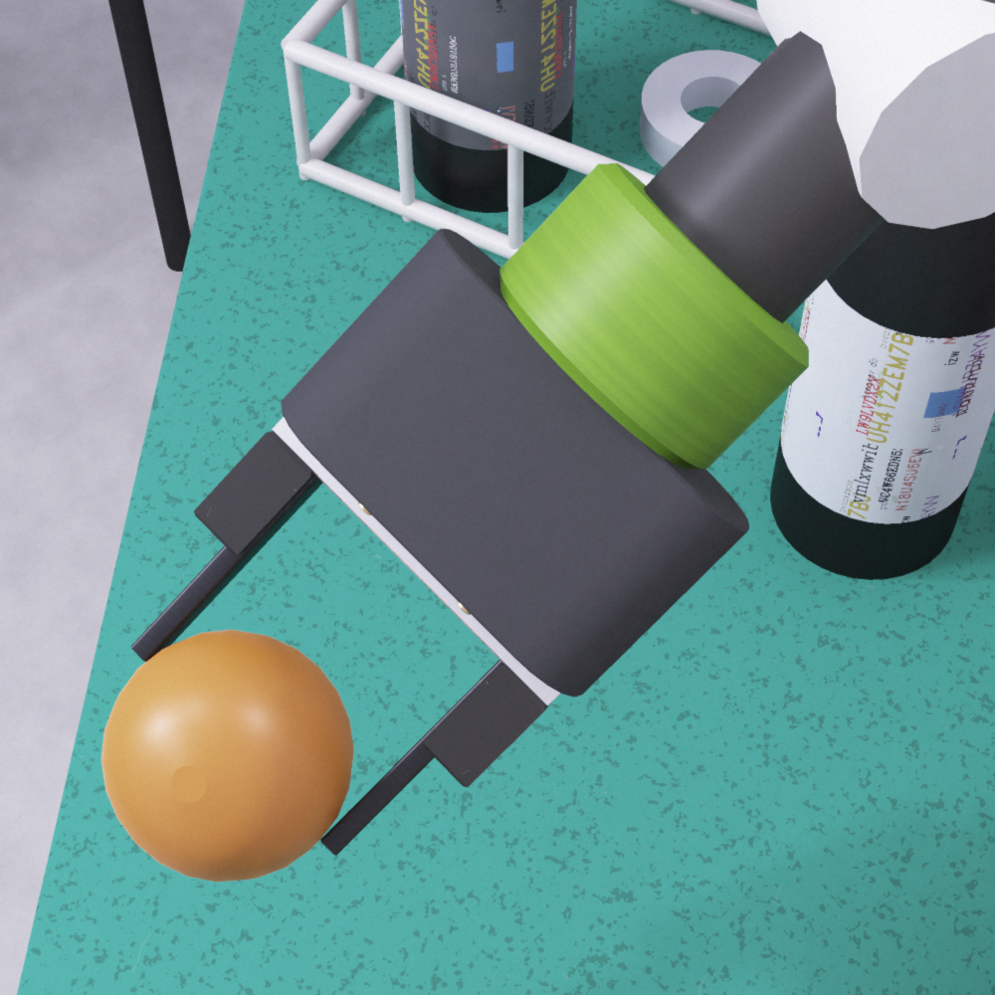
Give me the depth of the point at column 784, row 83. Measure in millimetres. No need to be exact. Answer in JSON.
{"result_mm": 433}

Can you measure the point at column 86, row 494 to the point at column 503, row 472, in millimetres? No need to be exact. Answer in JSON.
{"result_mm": 1286}

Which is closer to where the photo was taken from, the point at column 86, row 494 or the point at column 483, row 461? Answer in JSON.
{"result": "point at column 483, row 461"}

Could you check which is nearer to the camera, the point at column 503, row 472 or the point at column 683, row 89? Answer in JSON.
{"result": "point at column 503, row 472"}

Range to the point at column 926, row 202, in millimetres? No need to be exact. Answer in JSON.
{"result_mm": 440}

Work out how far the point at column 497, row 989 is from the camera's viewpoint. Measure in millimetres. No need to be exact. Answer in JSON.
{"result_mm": 667}

